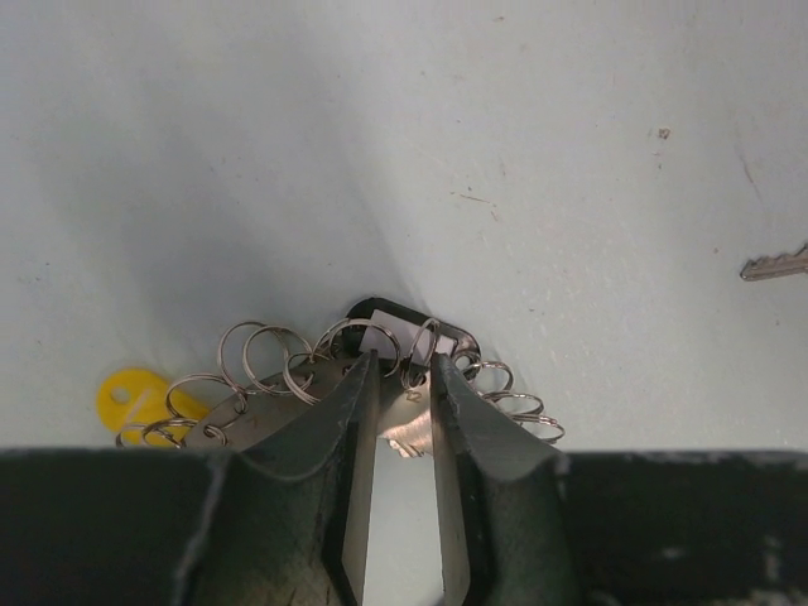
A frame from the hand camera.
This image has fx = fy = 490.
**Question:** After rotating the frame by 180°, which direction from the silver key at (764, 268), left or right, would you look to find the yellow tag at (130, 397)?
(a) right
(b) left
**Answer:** a

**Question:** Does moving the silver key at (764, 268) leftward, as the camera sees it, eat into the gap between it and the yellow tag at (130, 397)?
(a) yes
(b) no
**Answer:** a

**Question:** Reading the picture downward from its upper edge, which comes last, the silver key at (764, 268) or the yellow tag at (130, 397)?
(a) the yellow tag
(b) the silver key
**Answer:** a

